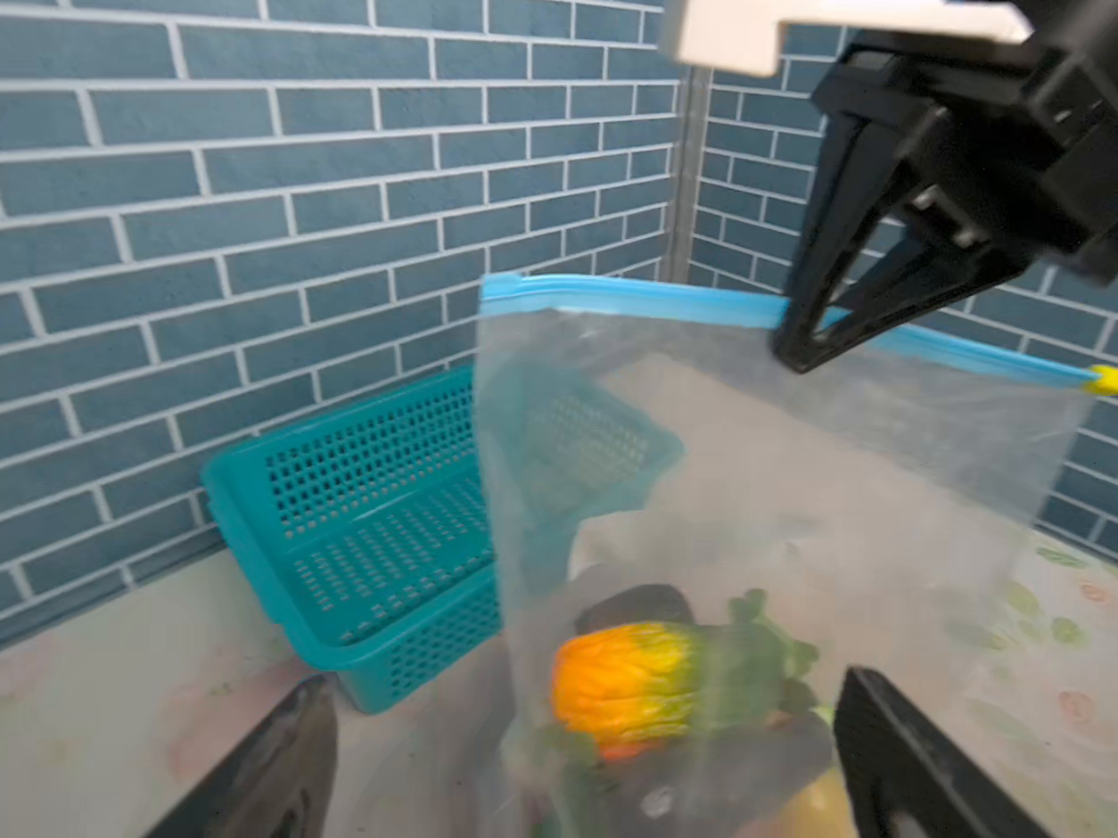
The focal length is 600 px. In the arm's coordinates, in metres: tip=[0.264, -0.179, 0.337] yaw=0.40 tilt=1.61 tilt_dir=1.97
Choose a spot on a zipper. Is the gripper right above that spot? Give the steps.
Zipper: at (630, 294)
Spot straight below the gripper: below the picture
Error right in the picture ≈ 0.015 m
Error up in the picture ≈ 0.108 m
Picture right, in the arm's axes = (cos(yaw), sin(yaw)) = (cos(0.40), sin(0.40)) = (0.921, 0.389)
Picture up, in the arm's axes = (-sin(yaw), cos(yaw)) = (-0.389, 0.921)
Move = error right × picture right + error up × picture up = 0.015 × (0.921, 0.389) + 0.108 × (-0.389, 0.921) = (-0.028, 0.105) m
New position = tip + move = (0.264, -0.179) + (-0.028, 0.105) = (0.236, -0.074) m
Distance to move = √((-0.028)² + 0.105²) = 0.109 m
Lined up (within 0.02 m)? 0.109 ≥ 0.02, so no
